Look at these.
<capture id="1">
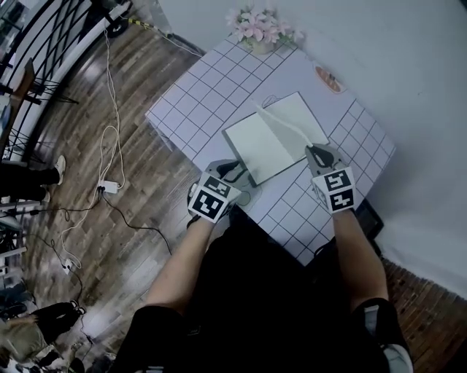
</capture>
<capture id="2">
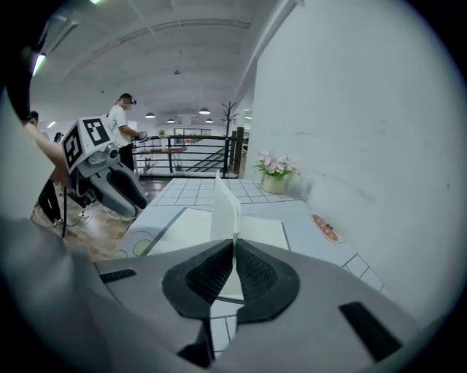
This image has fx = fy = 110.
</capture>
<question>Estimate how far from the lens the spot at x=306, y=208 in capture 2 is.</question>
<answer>By my estimate, the spot at x=306, y=208 in capture 2 is 0.386m from the camera.</answer>
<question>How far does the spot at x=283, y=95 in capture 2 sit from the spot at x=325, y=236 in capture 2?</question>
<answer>The distance from the spot at x=325, y=236 in capture 2 to the spot at x=283, y=95 in capture 2 is 0.827m.</answer>
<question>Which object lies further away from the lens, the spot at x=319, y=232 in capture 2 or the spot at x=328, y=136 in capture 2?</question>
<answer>Seen from the camera, of the spot at x=319, y=232 in capture 2 and the spot at x=328, y=136 in capture 2 the further one is the spot at x=328, y=136 in capture 2.</answer>
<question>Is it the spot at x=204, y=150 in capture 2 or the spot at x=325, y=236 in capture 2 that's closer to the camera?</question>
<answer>The nearer to the camera, of the spot at x=204, y=150 in capture 2 and the spot at x=325, y=236 in capture 2, is the spot at x=325, y=236 in capture 2.</answer>
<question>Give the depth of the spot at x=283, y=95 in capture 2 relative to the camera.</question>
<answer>The camera is separated from the spot at x=283, y=95 in capture 2 by 0.574m.</answer>
